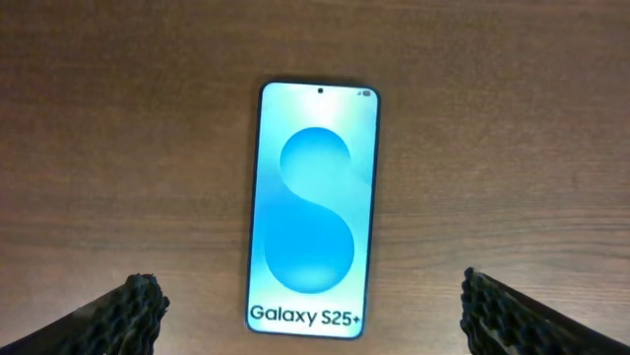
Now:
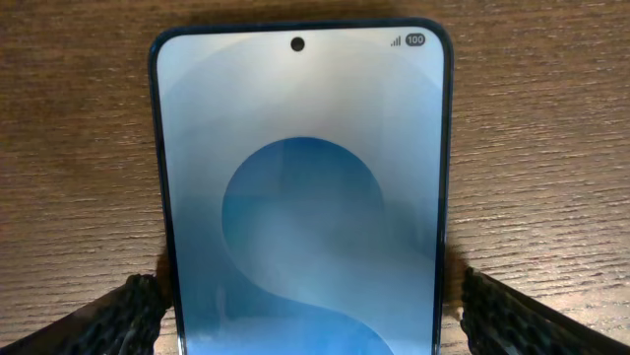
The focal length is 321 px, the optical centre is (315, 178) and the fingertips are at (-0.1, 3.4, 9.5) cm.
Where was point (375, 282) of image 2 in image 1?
[342, 193]
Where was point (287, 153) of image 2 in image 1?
[312, 133]
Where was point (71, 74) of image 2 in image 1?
[221, 94]
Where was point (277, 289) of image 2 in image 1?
[299, 193]
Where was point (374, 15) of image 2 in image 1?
[352, 82]
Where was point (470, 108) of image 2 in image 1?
[388, 125]
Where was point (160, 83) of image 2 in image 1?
[263, 101]
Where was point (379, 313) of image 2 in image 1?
[343, 207]
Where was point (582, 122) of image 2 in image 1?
[438, 135]
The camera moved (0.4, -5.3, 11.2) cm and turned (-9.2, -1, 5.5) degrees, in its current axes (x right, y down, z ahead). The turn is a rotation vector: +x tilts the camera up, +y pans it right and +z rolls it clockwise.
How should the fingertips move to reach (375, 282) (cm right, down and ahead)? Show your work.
In image 1: (342, 193)
Lens distortion: small
Without the rotation = (342, 193) rotated by (9.2, 1, -5.5) degrees = (347, 138)
Shift in y = 138 − 282 = -144 px
Pixels from centre = 138 − 178 = -40 px
Depth = (focal length × move down − pixels from centre × move ahead) / shift = (321 × (-5.3) − (-40) × 11.2) / (-144) = (-1701.3 − (-448)) / (-144) = -1253.3 / (-144) = 8.7 cm
Right of the camera = (x − centre x) × depth / focal length = (375 − 315) × 8.7 / 321 = 1.6 cm
Down from the camera = (y − centre y) × depth / focal length = (282 − 178) × 8.7 / 321 = 2.8 cm
From the fingertips = (right, down, depth) − fingertips = (1.6, 2.8, 8.7) − (-0.1, 3.4, 9.5) = (1.7, -0.6, -0.8) cm
Between the fingers? yes
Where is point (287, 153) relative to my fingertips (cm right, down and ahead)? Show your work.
In image 1: (312, 133)
Lens distortion: small
Without the rotation = (312, 133) rotated by (9.2, 1, -5.5) degrees = (311, 79)
Shift in y = 79 − 153 = -74 px
Pixels from centre = 79 − 178 = -99 px
Depth = (focal length × move down − pixels from centre × move ahead) / shift = (321 × (-5.3) − (-99) × 11.2) / (-74) = (-1701.3 − (-1108.8)) / (-74) = -592.5 / (-74) = 8.0 cm
Right of the camera = (x − centre x) × depth / focal length = (287 − 315) × 8.0 / 321 = -0.7 cm
Down from the camera = (y − centre y) × depth / focal length = (153 − 178) × 8.0 / 321 = -0.6 cm
From the fingertips = (right, down, depth) − fingertips = (-0.7, -0.6, 8.0) − (-0.1, 3.4, 9.5) = (-0.6, -4.0, -1.5) cm
Between the fingers? no
